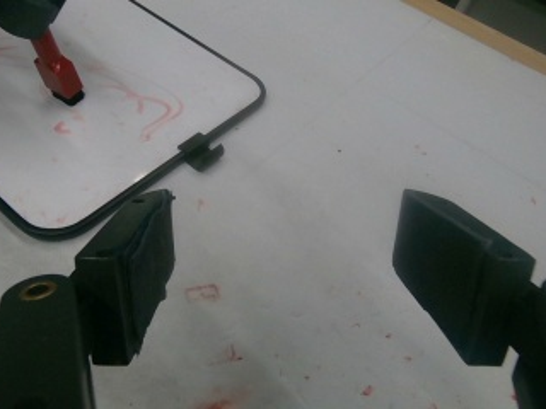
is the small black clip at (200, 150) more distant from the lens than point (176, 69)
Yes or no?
No
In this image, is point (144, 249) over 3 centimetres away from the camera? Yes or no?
Yes
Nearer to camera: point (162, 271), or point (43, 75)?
Point (162, 271), by the look of it.
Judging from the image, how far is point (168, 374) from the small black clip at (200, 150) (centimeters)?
10.8 centimetres or so.
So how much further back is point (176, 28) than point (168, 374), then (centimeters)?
Point (176, 28) is 12.5 centimetres farther back.
